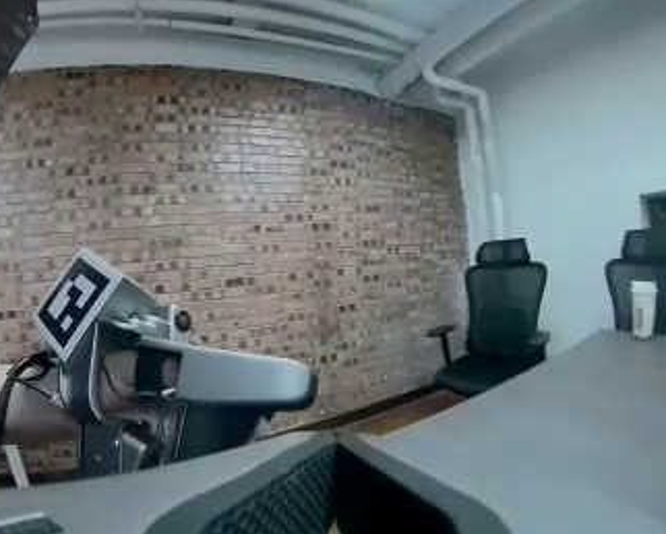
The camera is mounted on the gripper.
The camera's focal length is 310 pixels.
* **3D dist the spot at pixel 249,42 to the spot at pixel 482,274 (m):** 2.08
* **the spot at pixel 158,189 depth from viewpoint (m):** 1.51
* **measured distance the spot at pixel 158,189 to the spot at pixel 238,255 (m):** 0.56
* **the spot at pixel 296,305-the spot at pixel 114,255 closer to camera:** spot at pixel 114,255
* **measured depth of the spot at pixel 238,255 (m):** 1.68
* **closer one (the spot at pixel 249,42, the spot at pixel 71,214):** spot at pixel 71,214
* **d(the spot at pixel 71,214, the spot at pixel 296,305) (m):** 1.33
